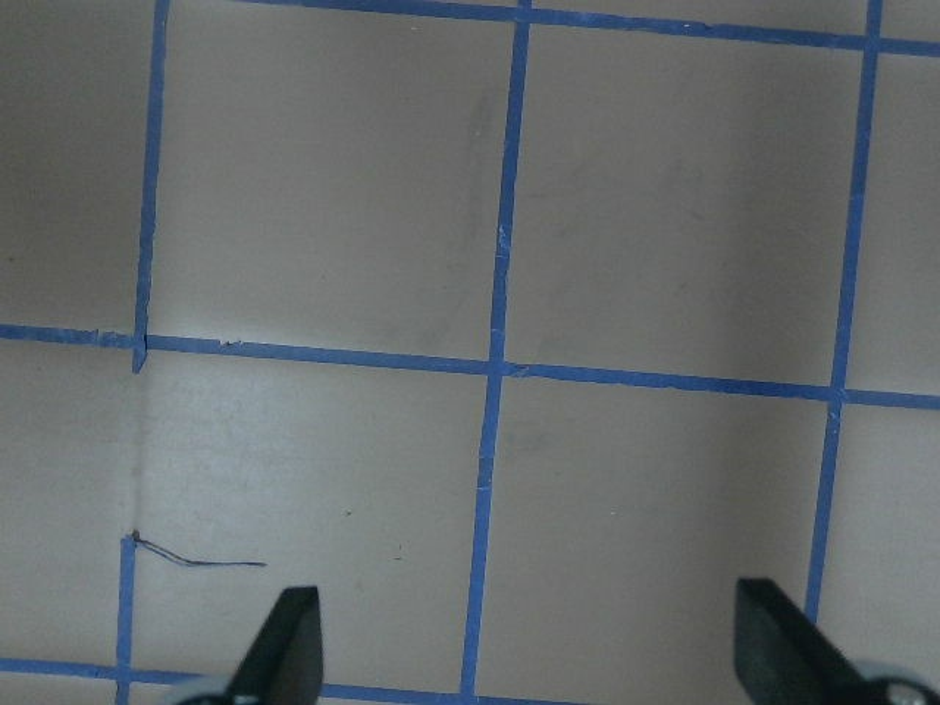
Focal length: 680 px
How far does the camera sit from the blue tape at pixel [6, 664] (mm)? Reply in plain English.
It's 487 mm away.

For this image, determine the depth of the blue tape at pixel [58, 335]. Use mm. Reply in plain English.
Looks like 472 mm.

